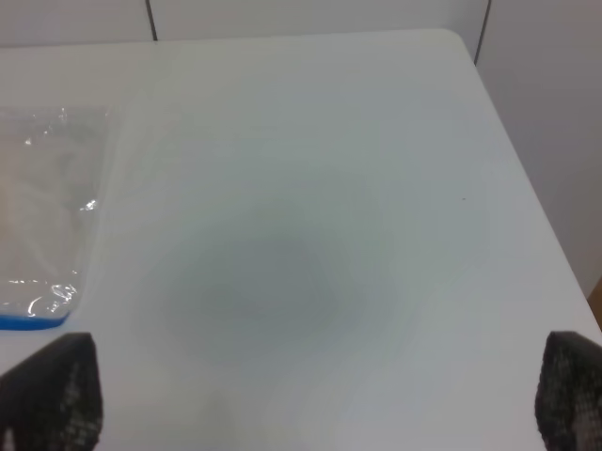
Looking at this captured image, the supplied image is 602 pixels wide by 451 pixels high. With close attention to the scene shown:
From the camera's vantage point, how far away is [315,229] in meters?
0.497

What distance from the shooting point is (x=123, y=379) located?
39.9 centimetres

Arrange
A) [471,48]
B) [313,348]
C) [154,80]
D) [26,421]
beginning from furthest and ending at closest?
[471,48], [154,80], [313,348], [26,421]

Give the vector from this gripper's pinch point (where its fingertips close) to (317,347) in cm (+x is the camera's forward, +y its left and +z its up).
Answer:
(29.5, -0.8, -5.8)

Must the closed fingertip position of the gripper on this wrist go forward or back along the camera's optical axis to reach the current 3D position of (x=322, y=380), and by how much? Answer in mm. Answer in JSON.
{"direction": "forward", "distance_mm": 277}

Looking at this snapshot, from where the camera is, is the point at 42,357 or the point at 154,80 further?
the point at 154,80

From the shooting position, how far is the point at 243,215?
50.9cm

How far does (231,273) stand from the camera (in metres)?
0.463

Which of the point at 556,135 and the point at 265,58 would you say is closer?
the point at 265,58

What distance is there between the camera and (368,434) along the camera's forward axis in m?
0.370

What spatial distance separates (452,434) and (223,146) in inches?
13.60

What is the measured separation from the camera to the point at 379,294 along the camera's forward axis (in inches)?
17.67

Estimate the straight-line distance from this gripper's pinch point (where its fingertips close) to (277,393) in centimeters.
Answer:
28.4

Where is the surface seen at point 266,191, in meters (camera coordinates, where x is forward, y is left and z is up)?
(0.532, 0.034, 0.033)

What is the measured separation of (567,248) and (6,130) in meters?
1.036

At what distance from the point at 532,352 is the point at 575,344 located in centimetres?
32.7

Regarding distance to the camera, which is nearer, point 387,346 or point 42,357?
point 42,357

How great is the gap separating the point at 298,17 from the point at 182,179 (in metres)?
0.304

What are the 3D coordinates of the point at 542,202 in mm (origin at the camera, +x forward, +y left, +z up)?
(1053, -436, 44)

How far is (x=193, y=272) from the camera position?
464mm

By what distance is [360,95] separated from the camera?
643 mm

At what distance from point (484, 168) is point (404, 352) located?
23.1 cm

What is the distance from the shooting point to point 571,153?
96.5 centimetres

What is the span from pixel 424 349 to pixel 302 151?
0.245m

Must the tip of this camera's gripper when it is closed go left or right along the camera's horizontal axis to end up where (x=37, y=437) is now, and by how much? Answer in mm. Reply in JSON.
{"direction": "left", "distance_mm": 49}

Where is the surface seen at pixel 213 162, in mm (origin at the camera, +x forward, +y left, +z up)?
(559, 87, 63)

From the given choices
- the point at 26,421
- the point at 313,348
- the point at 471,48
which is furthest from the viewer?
the point at 471,48
